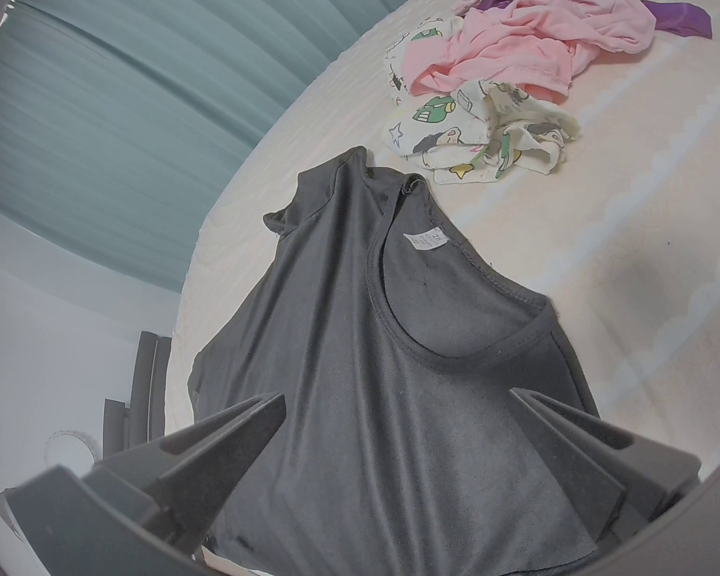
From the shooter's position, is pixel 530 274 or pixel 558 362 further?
pixel 530 274

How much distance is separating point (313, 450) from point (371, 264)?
0.590 feet

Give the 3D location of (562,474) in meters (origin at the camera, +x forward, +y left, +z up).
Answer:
(0.046, -0.057, -0.056)

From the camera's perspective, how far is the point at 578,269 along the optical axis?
0.112m

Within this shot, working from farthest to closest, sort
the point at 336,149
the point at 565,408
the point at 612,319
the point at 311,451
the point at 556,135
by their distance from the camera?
1. the point at 336,149
2. the point at 311,451
3. the point at 556,135
4. the point at 612,319
5. the point at 565,408

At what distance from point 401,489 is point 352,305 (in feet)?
0.494

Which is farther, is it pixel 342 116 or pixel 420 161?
pixel 342 116

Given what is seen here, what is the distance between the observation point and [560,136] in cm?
11.5

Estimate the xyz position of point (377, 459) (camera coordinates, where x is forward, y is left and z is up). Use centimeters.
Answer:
(15.7, -1.0, -12.5)

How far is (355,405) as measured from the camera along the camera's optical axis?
7.35 inches

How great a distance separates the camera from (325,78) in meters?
0.752

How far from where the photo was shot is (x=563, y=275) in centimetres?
11.8

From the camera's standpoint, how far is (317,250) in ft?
0.927

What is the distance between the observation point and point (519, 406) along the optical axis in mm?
73

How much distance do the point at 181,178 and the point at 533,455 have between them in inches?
80.82

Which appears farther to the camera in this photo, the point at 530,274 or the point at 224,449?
the point at 530,274

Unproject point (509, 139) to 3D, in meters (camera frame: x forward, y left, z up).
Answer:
(0.133, -0.103, 0.104)

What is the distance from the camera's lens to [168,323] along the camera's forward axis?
7.158ft

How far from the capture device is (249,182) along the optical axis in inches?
30.63

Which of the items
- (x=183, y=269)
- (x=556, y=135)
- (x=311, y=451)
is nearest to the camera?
(x=556, y=135)

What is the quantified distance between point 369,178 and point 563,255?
203 millimetres

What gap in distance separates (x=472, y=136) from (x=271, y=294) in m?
0.296

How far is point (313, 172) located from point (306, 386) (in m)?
0.312
